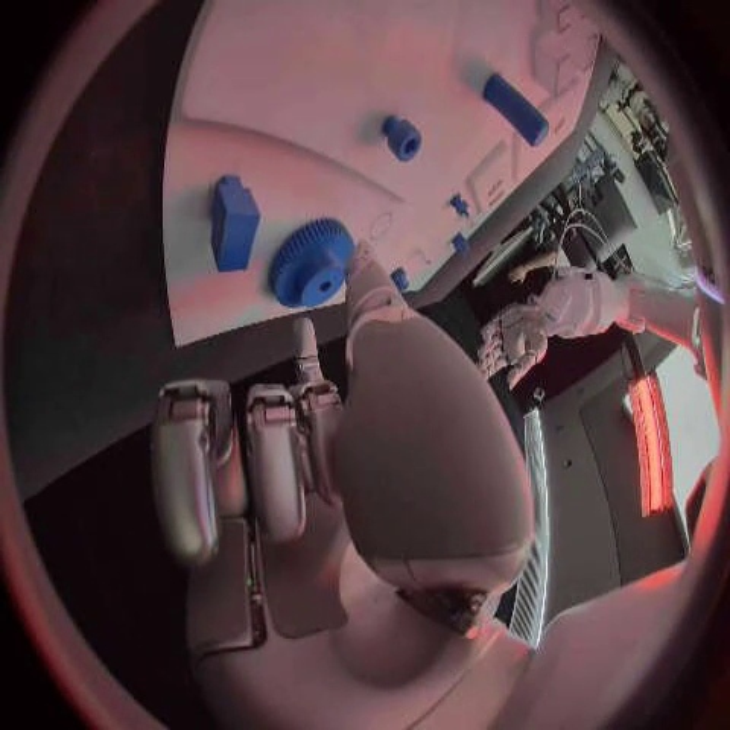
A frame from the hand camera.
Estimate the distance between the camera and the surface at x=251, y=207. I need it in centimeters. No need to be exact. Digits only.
6
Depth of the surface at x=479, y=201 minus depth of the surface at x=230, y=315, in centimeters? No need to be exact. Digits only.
7
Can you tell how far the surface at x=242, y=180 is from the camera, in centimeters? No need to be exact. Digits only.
7
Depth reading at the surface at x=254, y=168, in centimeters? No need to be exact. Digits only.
7
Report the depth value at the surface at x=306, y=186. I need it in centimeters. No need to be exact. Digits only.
9
